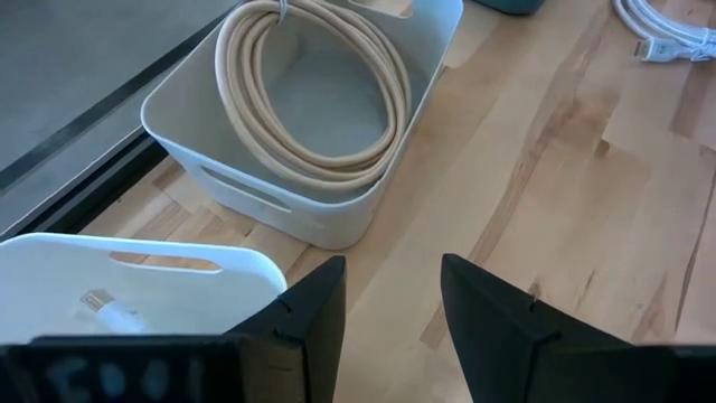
The distance separating the point at (175, 302) and the beige bin at (324, 213) is roughly 0.099 m.
The point at (487, 105) and the white bin at (133, 274) sit about 0.286 m from each other.
The real-world distance between the point at (461, 241) and the point at (548, 340) is approximately 0.200 m.
Straight-line distance, the point at (520, 310) to the point at (54, 232): 0.292 m.
The white bin at (133, 274) has a depth from the camera of 0.187 m.
Between the point at (54, 232) and the beige bin at (324, 213), the object deeper in the scene is the point at (54, 232).
From the viewpoint of this photo, the point at (175, 302) is 0.198 m away.
Of the point at (548, 340) and the point at (487, 105), the shallower in depth is the point at (548, 340).
